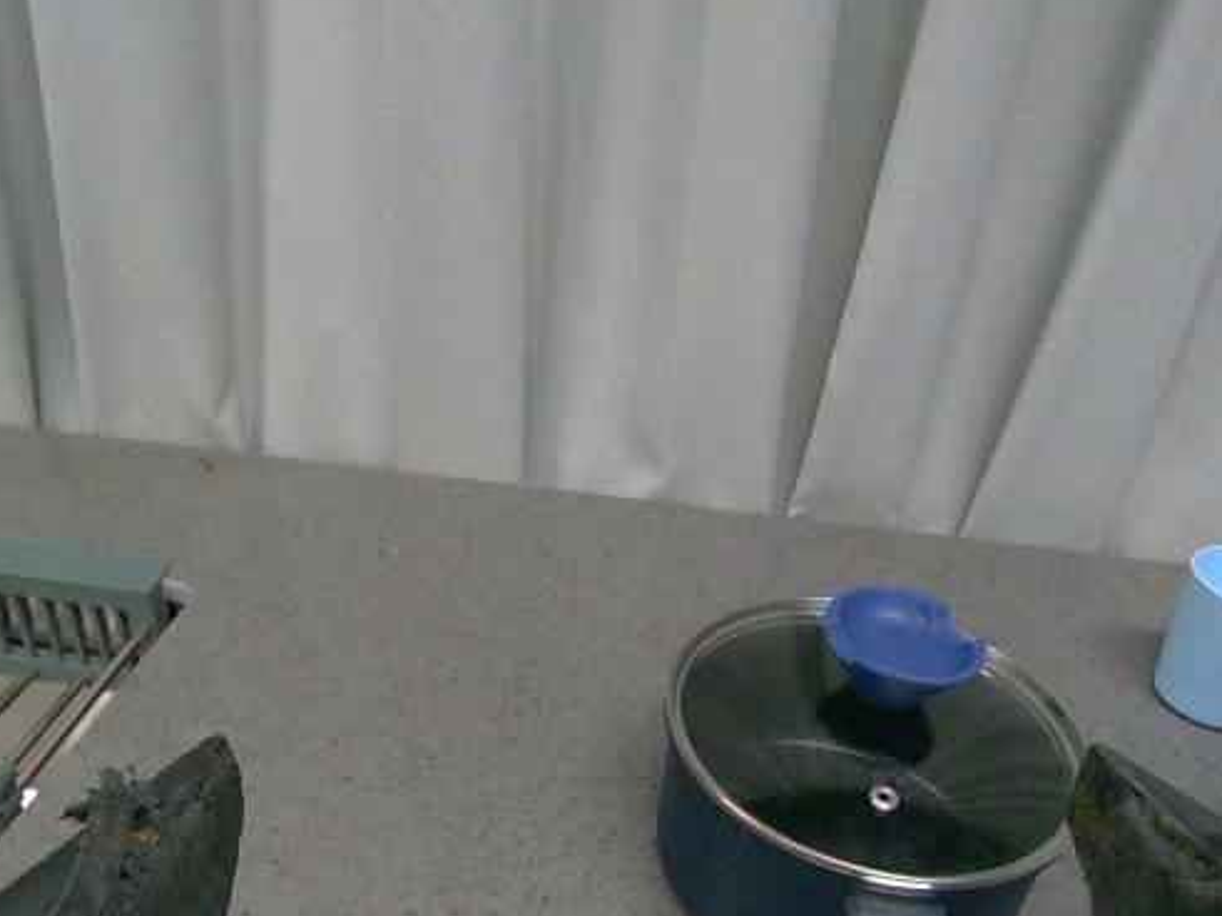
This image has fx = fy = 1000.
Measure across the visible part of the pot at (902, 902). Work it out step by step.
Physical span ≈ 14.0 cm
Edge pixels: (663, 867), (1023, 897)
Span in the image = √((1023 − 663)² + (897 − 867)²) = 361 px
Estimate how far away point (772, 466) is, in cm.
70.4
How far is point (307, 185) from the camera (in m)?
0.65
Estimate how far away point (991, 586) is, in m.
0.67
